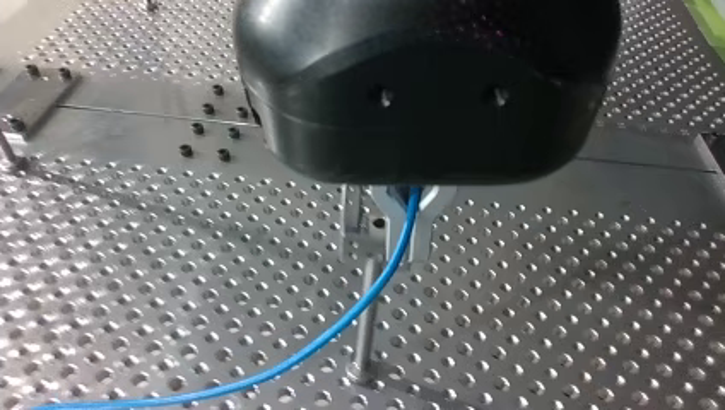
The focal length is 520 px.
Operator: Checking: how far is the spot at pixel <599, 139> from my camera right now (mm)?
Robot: Roughly 473 mm.
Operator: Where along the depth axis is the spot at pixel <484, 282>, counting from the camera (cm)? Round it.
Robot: Depth: 35 cm.
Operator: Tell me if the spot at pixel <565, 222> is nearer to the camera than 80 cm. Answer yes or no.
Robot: Yes.
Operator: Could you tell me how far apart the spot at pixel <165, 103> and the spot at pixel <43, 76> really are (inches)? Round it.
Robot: It comes to 5 in.
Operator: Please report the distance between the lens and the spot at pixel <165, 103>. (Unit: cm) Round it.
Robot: The spot at pixel <165, 103> sits about 47 cm away.
